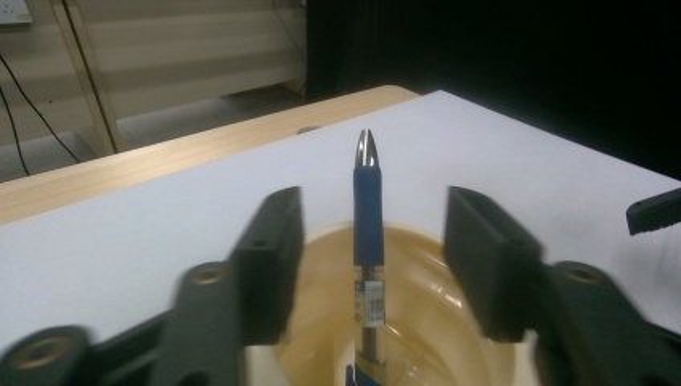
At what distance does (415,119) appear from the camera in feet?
1.542

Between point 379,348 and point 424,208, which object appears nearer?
point 379,348

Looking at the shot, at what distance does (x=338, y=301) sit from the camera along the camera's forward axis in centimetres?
15.8

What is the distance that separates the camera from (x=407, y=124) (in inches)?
17.94

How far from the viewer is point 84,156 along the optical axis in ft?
4.558

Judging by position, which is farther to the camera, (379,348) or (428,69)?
(428,69)

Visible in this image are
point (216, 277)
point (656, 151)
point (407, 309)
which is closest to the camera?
point (216, 277)

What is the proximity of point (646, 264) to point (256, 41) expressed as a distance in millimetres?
1578

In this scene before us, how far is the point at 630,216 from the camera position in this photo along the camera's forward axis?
254 millimetres

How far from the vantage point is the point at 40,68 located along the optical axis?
1.053 metres

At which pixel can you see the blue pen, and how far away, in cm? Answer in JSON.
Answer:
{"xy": [368, 234], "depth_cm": 13.1}

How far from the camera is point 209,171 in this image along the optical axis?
1.089ft

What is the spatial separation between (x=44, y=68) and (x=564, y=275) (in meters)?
1.429

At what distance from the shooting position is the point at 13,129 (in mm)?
1055

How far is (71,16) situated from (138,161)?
102.6cm

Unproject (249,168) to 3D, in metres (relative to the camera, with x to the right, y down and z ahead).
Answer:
(-0.090, -0.025, 0.342)

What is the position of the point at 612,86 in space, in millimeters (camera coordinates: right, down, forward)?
(514, -203, 654)

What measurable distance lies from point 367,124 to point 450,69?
0.595 m
